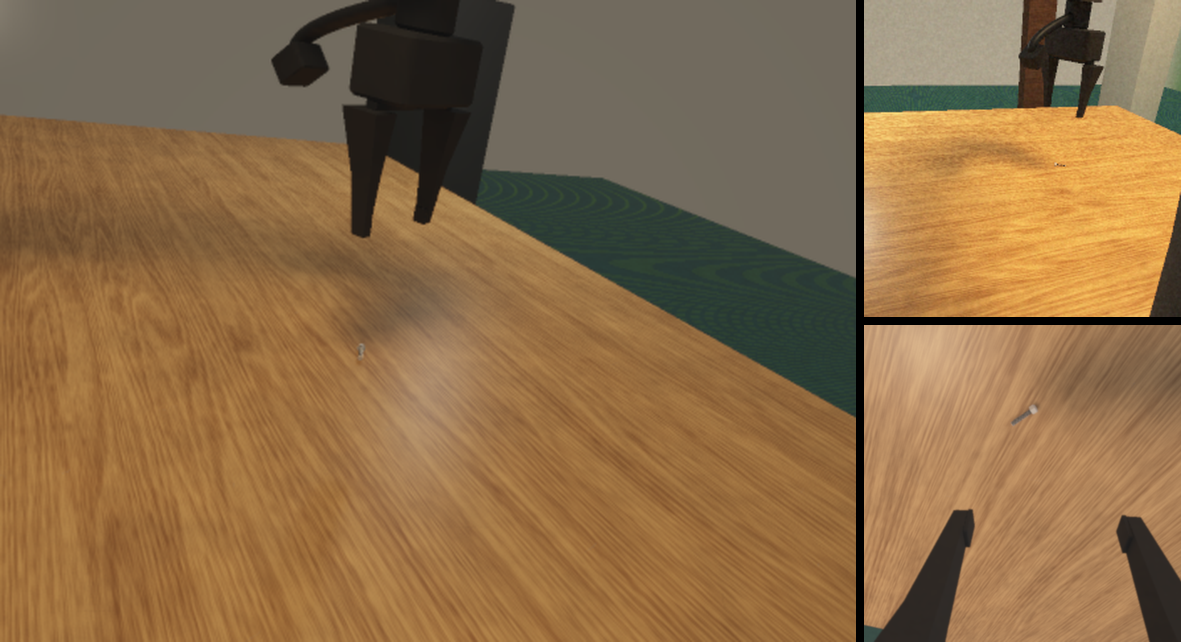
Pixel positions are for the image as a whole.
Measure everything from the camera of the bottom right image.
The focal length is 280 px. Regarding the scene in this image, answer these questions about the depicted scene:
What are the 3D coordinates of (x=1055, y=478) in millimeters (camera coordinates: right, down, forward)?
(31, -5, 265)

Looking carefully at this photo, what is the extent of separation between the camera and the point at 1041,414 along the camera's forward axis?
8.88 inches

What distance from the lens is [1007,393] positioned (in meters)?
0.216

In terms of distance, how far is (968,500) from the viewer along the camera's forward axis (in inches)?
11.22

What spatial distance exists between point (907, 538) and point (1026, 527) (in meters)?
0.137

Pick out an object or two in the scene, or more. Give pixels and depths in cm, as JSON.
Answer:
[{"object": "bolt", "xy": [1025, 415], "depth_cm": 22.1}]

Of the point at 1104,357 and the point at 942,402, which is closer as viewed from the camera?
the point at 1104,357

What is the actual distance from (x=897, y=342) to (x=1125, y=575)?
1.145 feet

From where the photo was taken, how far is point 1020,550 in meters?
0.333

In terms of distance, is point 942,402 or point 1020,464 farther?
point 1020,464

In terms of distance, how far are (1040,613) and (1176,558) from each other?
0.692ft

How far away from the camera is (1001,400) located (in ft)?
0.718

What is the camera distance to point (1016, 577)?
0.367 meters

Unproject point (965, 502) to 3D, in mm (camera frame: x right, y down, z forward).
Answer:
(-58, 20, 287)

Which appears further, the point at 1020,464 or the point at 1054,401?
the point at 1020,464

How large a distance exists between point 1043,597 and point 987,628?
0.420 ft

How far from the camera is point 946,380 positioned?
0.210m

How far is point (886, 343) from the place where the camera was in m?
0.196
